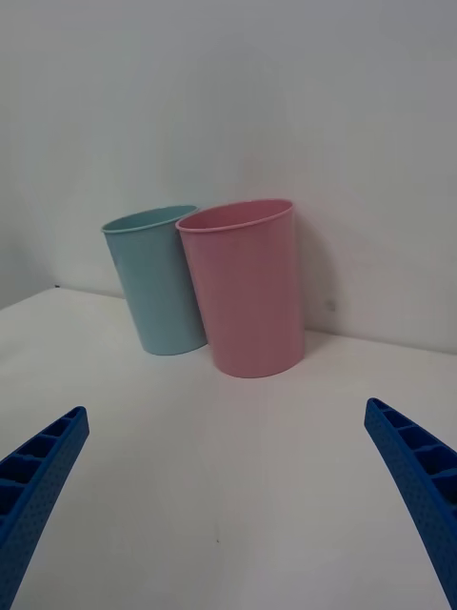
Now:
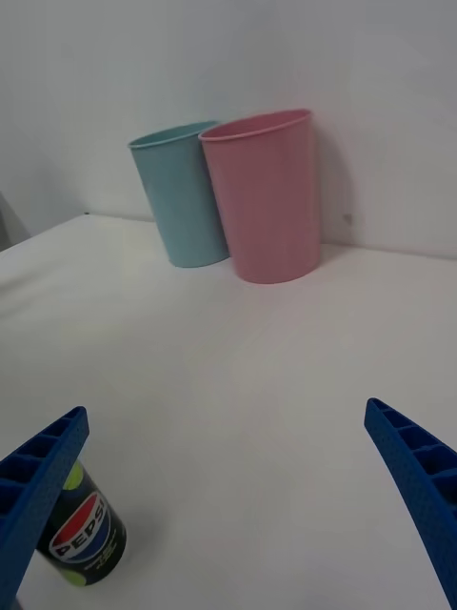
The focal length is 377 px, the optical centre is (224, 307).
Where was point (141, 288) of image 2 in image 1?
[110, 379]
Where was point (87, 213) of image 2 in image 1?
[57, 286]
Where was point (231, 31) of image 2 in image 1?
[211, 125]
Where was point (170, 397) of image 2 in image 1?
[139, 533]
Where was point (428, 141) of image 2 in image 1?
[411, 236]
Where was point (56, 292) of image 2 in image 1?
[14, 381]
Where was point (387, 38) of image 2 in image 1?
[364, 140]
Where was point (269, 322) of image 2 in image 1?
[254, 428]
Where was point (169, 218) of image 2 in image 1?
[144, 304]
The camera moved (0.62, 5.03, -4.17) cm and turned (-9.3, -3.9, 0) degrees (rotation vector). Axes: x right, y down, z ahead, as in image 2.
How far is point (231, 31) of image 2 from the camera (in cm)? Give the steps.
Match in image 1: (211, 125)
Lens distortion: too large to triangulate
Depth by eye ≈ 56.8 cm
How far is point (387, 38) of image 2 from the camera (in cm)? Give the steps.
Match in image 1: (364, 140)
Lens distortion: too large to triangulate
Depth by eye ≈ 45.2 cm
